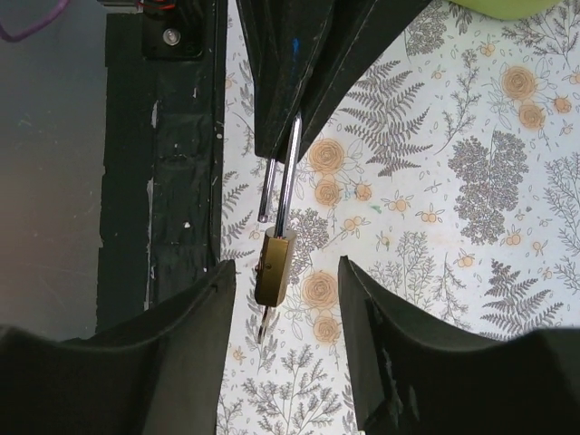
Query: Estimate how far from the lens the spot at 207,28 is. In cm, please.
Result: 40.7
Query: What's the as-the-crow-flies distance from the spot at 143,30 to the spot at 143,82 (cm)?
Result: 6.1
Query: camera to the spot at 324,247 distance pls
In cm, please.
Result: 38.6
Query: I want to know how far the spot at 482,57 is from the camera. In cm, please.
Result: 40.5
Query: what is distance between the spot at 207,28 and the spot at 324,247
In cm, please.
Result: 28.5
